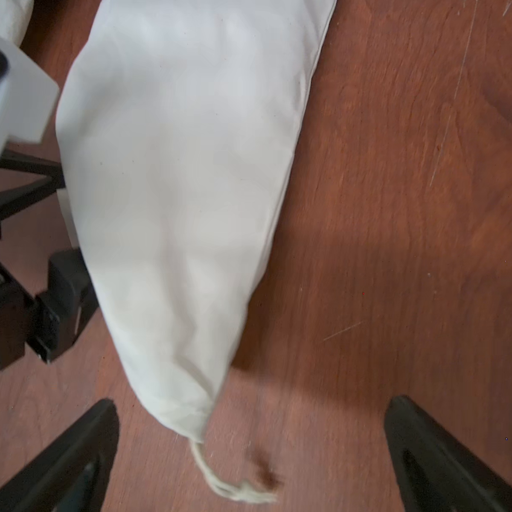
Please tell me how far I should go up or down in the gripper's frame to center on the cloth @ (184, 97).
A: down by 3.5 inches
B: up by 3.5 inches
B
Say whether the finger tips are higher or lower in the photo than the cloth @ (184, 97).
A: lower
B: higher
A
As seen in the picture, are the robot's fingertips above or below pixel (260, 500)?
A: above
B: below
A
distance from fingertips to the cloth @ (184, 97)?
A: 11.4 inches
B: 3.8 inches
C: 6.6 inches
C
